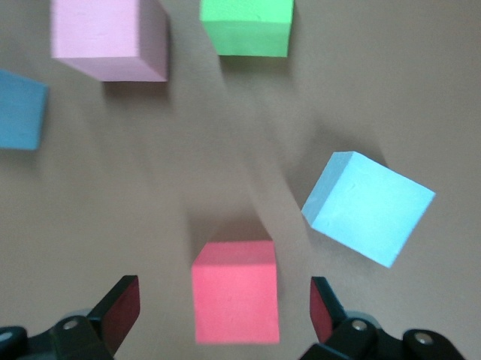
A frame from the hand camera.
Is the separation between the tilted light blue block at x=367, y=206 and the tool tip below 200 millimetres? yes
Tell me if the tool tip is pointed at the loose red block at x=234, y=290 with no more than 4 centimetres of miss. yes
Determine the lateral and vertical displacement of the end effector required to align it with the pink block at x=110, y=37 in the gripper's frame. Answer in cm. Aligning the claw with the pink block at x=110, y=37 in the gripper's own frame takes 8.2 centimetres to the left and 16.0 centimetres up.
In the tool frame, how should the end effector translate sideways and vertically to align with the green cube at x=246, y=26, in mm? Aligning the claw with the green cube at x=246, y=26 in the gripper's own frame takes 13 millimetres to the right and 165 millimetres up.
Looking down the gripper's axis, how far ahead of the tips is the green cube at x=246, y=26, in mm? Approx. 48 millimetres.
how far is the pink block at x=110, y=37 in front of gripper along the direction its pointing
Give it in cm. About 5.1 centimetres along the axis.
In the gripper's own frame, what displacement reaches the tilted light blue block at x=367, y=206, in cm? You'd move 9.4 centimetres to the right, 4.4 centimetres up and 3.4 centimetres forward.
